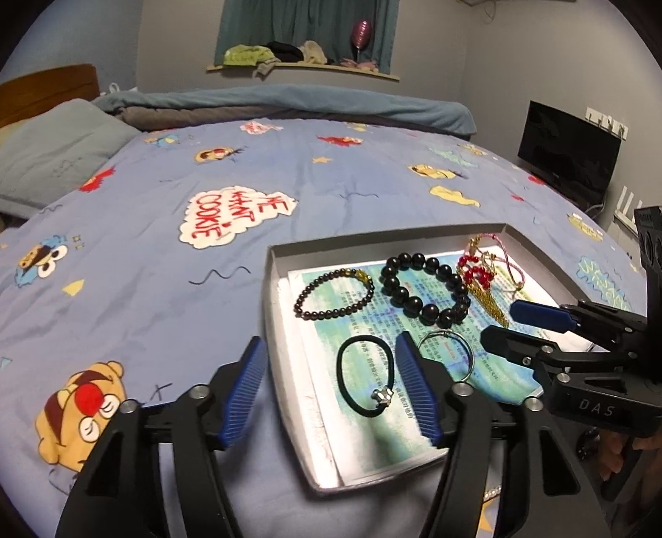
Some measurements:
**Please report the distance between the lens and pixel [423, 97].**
The distance from the camera to pixel [423, 97] is 1951 millimetres.

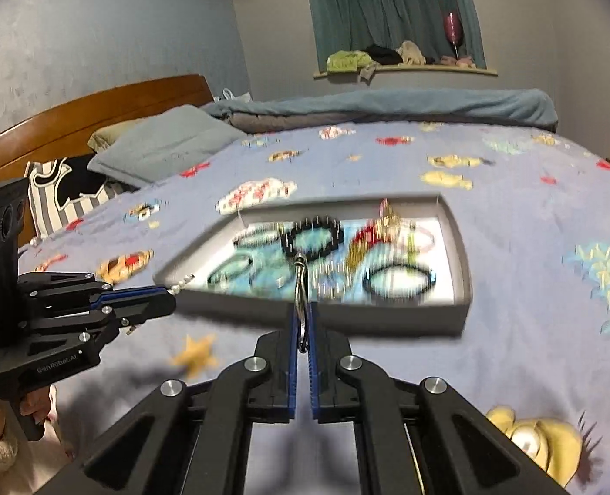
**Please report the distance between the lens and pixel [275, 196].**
The distance from the camera to pixel [275, 196] is 485 millimetres.

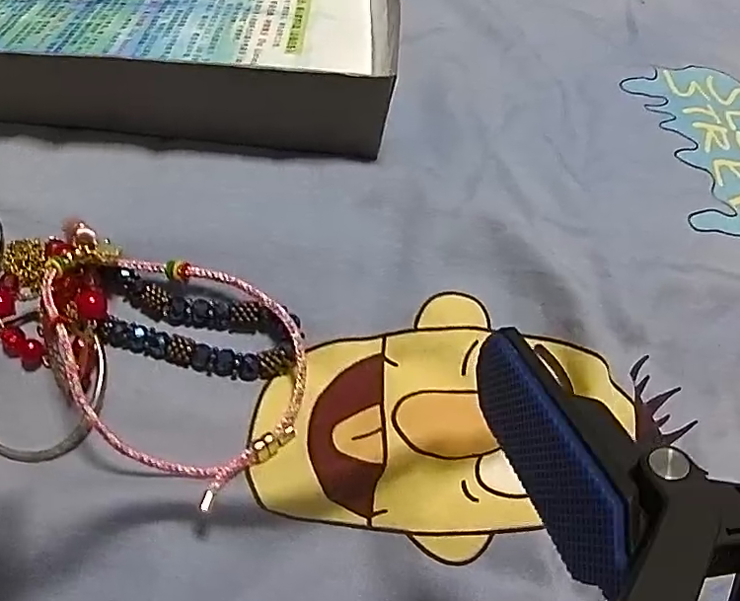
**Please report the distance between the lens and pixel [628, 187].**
The distance from the camera to pixel [628, 187] is 249 millimetres.

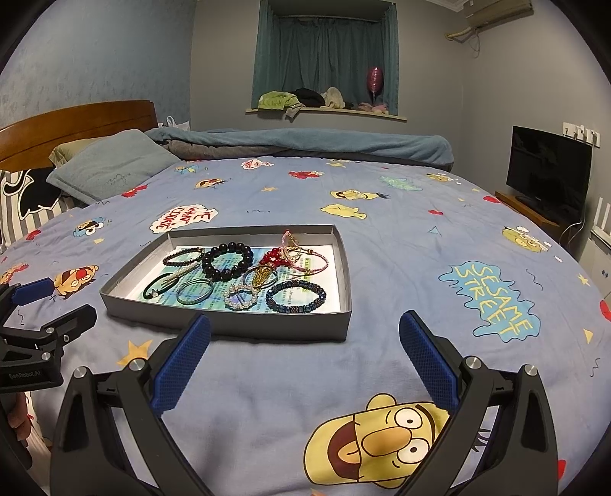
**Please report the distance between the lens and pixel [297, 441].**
The distance from the camera to pixel [297, 441] is 126 millimetres.

